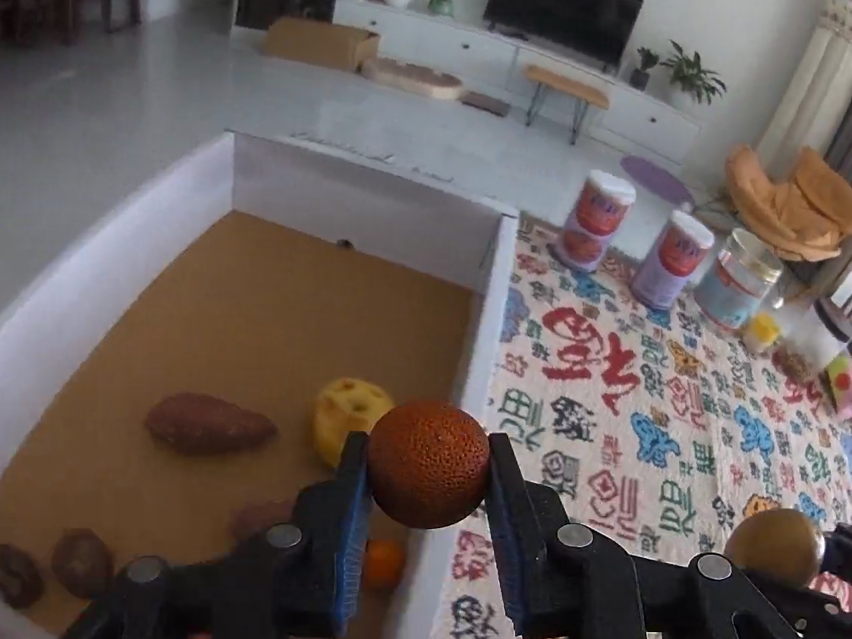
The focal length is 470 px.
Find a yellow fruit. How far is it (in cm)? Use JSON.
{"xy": [347, 404], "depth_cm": 29.6}
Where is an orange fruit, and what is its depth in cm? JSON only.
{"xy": [428, 452], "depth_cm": 10.7}
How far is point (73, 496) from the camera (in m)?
0.240
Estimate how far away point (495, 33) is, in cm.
237.2
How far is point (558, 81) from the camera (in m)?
2.263
